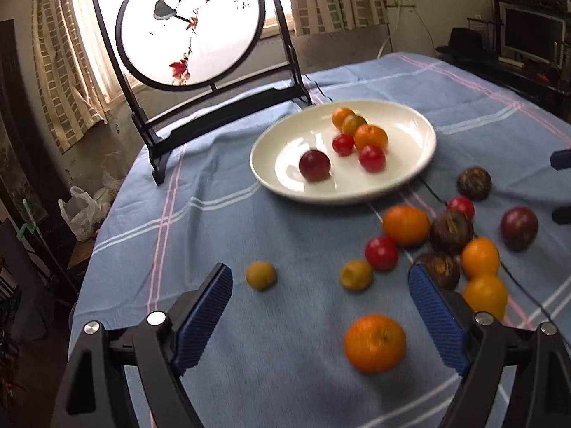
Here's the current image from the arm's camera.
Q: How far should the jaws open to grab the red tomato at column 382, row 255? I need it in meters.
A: 0.03 m
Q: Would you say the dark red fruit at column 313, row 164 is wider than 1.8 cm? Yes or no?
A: Yes
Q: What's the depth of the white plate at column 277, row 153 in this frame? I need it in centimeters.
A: Roughly 38 cm from the viewpoint.
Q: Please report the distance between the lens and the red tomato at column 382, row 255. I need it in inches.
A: Roughly 8 in.
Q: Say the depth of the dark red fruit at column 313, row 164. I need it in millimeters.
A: Around 297 mm.
